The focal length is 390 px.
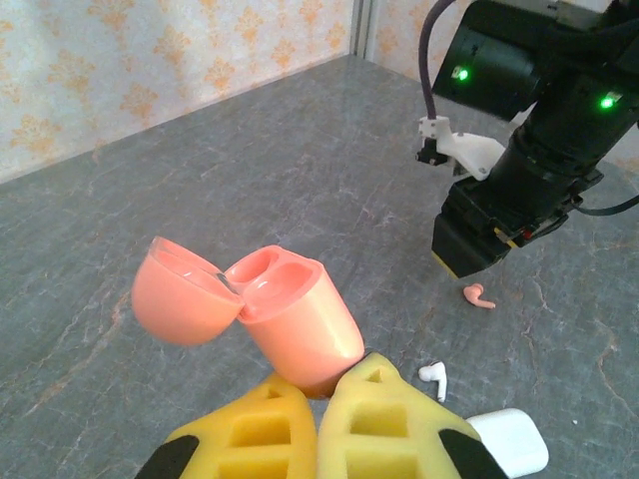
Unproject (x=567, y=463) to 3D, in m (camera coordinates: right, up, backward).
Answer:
(0.193, -0.170, -0.297)

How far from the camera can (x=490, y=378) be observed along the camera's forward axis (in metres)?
0.341

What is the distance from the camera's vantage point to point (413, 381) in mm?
336

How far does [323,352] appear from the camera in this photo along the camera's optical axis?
0.248 ft

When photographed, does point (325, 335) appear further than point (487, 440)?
No

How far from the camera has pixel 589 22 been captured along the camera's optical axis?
229mm

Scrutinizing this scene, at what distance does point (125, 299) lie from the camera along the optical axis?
1.242 ft

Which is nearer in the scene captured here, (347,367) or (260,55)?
(347,367)

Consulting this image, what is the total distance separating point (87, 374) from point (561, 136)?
1.316 feet

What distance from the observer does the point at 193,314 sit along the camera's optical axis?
0.231ft

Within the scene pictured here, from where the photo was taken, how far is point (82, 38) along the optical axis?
0.483m

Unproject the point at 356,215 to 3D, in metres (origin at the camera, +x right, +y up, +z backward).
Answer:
(0.051, 0.031, -0.478)

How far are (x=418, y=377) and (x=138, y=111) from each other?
0.530 metres

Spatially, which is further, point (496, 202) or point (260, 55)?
point (260, 55)

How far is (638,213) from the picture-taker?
507mm

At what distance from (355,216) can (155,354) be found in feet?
0.874

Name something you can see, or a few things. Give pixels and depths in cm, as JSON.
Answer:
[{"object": "open coral-pink plastic case", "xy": [290, 319], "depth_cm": 7.2}]

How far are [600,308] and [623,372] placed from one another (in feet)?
0.229
